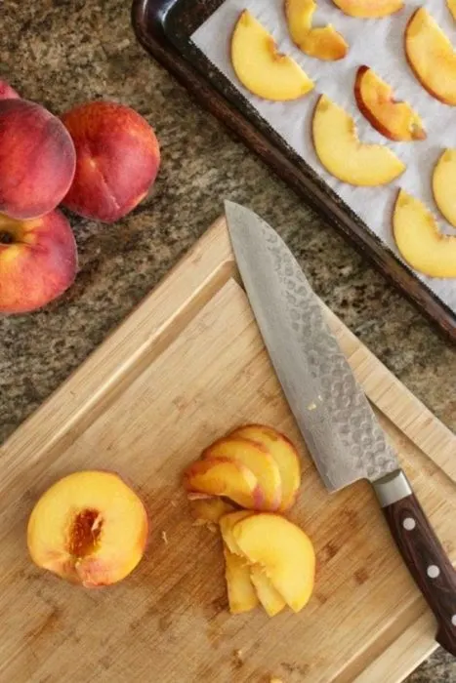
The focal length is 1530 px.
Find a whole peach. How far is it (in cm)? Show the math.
Pixel: (110, 160)
Opposite edges: (108, 221), (111, 102)
Apparent size = √((111 − 108)² + (221 − 102)²) = 119 px
Physical size ≈ 7.1 cm
Depth = focal length × physical size / apparent size = 1530 × 7.1 / 119 = 91.3 cm
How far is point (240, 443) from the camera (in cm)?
91.6
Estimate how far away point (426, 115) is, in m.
0.96
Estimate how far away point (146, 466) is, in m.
0.94
